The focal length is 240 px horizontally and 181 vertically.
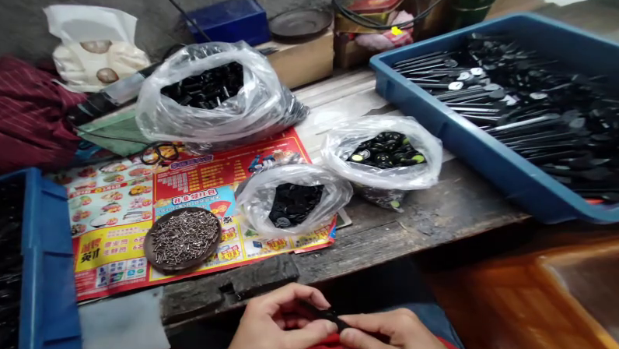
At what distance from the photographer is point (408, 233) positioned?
0.330 meters

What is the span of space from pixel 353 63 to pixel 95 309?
736 mm

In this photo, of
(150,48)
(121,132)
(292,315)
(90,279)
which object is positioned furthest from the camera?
(150,48)

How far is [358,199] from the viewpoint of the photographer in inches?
14.60

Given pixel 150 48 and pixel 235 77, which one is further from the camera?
pixel 150 48

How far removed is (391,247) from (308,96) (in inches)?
16.36

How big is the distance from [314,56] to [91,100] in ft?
1.333

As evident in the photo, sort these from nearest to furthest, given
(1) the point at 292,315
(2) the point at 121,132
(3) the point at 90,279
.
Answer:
1. (1) the point at 292,315
2. (3) the point at 90,279
3. (2) the point at 121,132

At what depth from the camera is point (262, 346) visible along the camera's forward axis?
19.2cm

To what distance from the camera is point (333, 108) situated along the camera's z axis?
0.505m

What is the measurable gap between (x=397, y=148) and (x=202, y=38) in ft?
1.286

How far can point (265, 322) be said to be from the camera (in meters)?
0.212

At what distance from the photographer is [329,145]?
34.1 cm

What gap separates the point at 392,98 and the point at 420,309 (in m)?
0.461

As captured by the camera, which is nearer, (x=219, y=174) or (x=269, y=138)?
(x=219, y=174)

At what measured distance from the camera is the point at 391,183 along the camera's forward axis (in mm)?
314

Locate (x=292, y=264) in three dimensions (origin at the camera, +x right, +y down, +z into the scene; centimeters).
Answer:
(-2.2, 15.7, 30.6)

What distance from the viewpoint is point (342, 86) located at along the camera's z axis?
0.535 metres

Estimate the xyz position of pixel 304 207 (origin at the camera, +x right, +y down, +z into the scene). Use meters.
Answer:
(-0.008, 0.065, 0.351)

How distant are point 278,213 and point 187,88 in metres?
0.284

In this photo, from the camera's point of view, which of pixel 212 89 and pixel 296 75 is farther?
pixel 296 75

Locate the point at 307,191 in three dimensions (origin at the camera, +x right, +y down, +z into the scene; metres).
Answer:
(-0.003, 0.033, 0.354)

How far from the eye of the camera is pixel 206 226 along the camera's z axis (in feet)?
1.120
